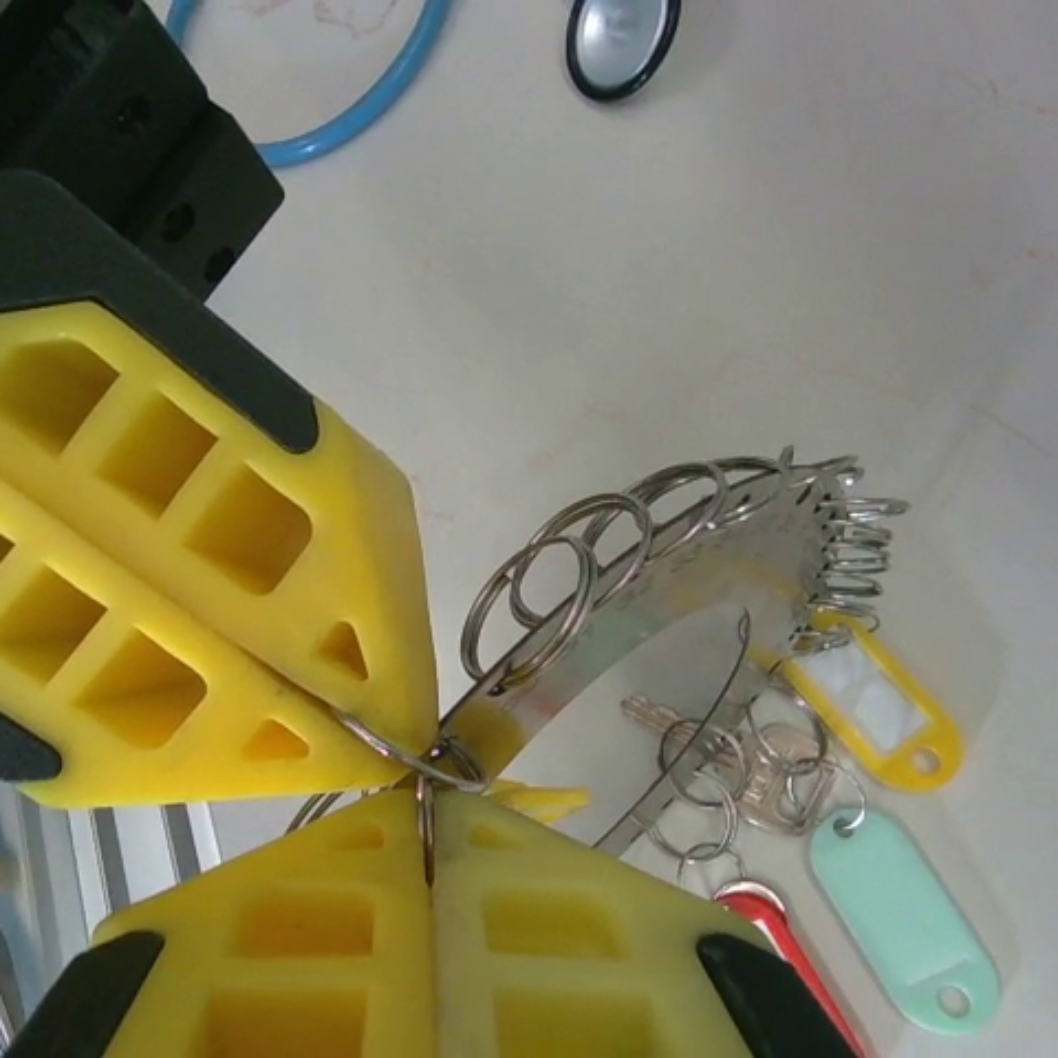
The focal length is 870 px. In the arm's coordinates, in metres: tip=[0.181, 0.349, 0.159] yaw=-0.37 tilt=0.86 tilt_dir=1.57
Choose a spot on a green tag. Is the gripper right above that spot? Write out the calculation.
Green tag: at (915, 937)
Where the gripper would land: (647, 822)
Offset right in the picture ~ 0.057 m
Offset up in the picture ~ -0.024 m
Picture right, in the arm's axes = (cos(yaw), sin(yaw)) = (cos(-0.37), sin(-0.37)) = (0.932, -0.362)
Picture up, in the arm's axes = (-sin(yaw), cos(yaw)) = (0.362, 0.932)
Move = offset right * picture right + offset up * picture up = 0.057 * (0.932, -0.362) + (-0.024) * (0.362, 0.932) = (0.044, -0.043) m
Target = tip + move = (0.181, 0.349) + (0.044, -0.043) = (0.225, 0.306) m
Distance to move = sqrt(0.044**2 + (-0.043)**2) = 0.062 m
Lined up (within 0.02 m)? 0.062 >= 0.02, so no
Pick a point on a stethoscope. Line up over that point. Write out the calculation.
Stethoscope: at (616, 38)
Where the gripper would land: (647, 822)
Offset right in the picture ~ 0.011 m (measured parallel to the ground, though from here the point appears left of the landing spot)
Offset up in the picture ~ 0.239 m
Picture right, in the arm's axes = (cos(yaw), sin(yaw)) = (cos(-0.37), sin(-0.37)) = (0.932, -0.362)
Picture up, in the arm's axes = (-sin(yaw), cos(yaw)) = (0.362, 0.932)
Move = offset right * picture right + offset up * picture up = 0.011 * (0.932, -0.362) + 0.239 * (0.362, 0.932) = (0.097, 0.219) m
Target = tip + move = (0.181, 0.349) + (0.097, 0.219) = (0.278, 0.568) m
Distance to move = sqrt(0.097**2 + 0.219**2) = 0.240 m
Lined up already (within 0.02 m)? 0.240 >= 0.02, so no
